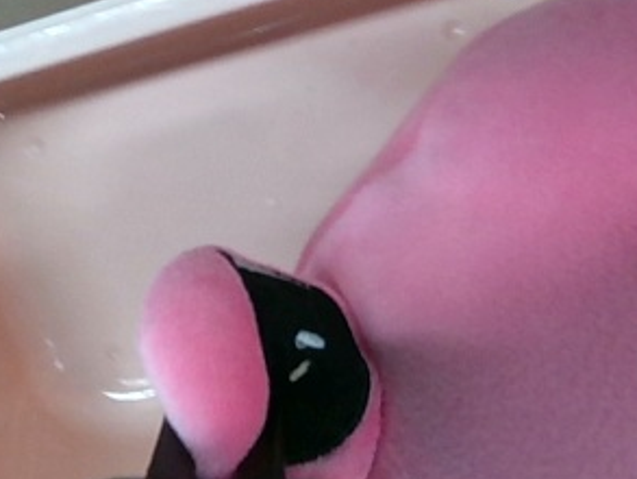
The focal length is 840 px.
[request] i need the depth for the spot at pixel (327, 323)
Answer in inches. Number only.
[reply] 6.8
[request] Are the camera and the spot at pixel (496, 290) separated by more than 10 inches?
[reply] Nope
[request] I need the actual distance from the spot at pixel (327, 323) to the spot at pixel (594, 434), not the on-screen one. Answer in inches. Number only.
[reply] 2.3
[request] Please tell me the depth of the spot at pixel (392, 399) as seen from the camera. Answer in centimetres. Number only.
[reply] 18.5
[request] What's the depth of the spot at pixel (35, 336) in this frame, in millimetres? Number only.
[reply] 430
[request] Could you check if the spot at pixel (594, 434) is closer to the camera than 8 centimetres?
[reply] Nope
